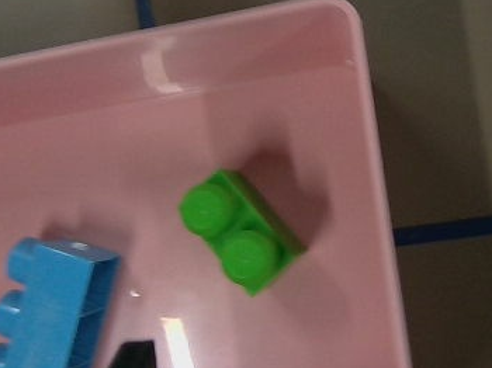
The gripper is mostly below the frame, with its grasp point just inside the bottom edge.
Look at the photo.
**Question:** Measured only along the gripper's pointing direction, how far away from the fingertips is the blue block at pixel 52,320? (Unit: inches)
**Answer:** 7.4 inches

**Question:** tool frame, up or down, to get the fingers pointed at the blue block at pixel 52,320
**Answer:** down

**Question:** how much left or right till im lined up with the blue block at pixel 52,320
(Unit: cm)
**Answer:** left: 15.1 centimetres

